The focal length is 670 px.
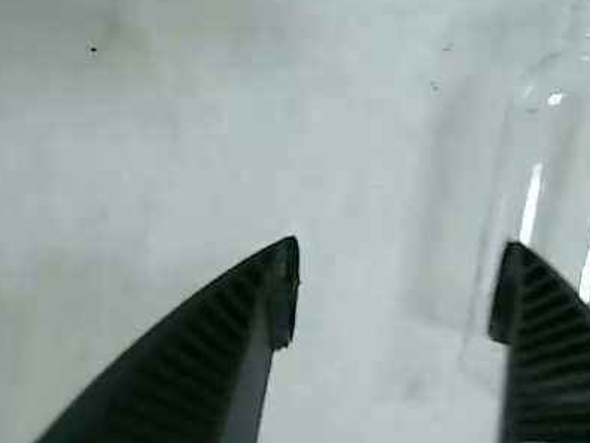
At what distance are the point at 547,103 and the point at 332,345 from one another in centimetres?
9.2

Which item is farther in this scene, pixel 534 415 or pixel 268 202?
pixel 268 202

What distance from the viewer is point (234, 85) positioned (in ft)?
0.549

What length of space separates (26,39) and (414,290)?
0.119 m

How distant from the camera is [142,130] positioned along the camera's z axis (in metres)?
0.168

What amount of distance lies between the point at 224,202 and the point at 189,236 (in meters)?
0.013

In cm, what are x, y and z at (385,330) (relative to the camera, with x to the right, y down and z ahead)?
(2.7, 3.2, 19.7)

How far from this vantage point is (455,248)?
192mm

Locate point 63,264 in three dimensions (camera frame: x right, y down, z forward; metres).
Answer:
(-0.058, 0.011, 0.176)

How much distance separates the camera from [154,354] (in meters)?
0.105

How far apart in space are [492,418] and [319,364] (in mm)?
62

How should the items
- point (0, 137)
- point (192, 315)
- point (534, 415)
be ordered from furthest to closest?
point (0, 137), point (192, 315), point (534, 415)

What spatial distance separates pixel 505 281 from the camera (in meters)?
0.119

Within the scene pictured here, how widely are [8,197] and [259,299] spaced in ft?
0.264

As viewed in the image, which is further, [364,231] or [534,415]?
[364,231]

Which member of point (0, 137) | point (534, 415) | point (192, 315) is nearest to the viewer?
point (534, 415)

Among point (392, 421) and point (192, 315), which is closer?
point (192, 315)

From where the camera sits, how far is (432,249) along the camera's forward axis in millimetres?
191

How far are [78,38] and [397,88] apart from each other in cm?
7.8

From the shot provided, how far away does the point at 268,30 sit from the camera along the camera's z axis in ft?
0.537

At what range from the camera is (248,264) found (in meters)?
0.128

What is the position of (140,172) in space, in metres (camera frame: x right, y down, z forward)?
(-0.038, -0.012, 0.171)

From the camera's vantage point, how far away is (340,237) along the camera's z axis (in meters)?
0.185
